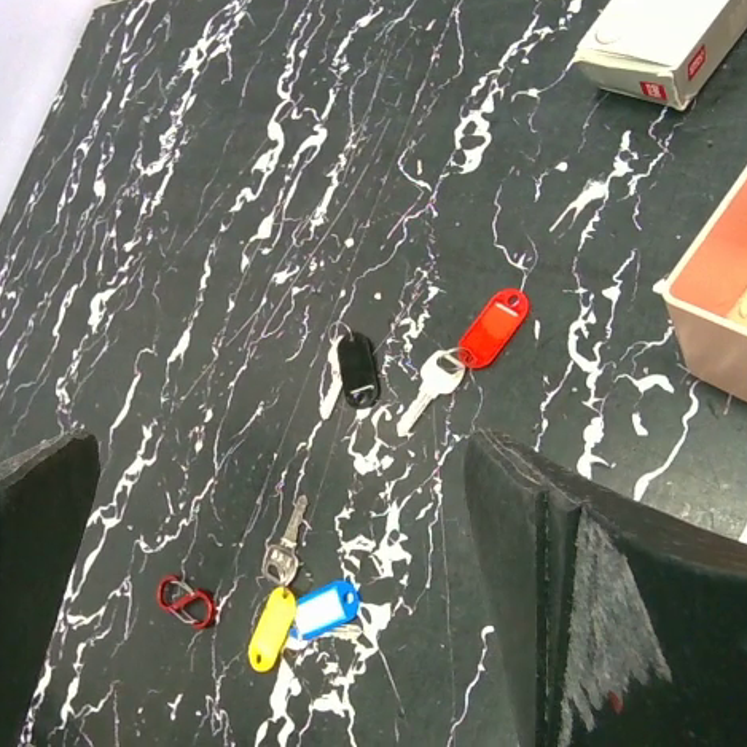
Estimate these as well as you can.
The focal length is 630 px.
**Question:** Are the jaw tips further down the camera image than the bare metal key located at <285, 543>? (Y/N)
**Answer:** N.

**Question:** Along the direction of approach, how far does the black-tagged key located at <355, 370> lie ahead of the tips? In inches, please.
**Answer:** 6.1in.

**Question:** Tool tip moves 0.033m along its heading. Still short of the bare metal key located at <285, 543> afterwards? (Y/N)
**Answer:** Y.

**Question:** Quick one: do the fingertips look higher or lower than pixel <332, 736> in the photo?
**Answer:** Higher.

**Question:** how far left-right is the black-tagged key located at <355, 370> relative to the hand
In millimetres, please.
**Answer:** 36mm to the right.

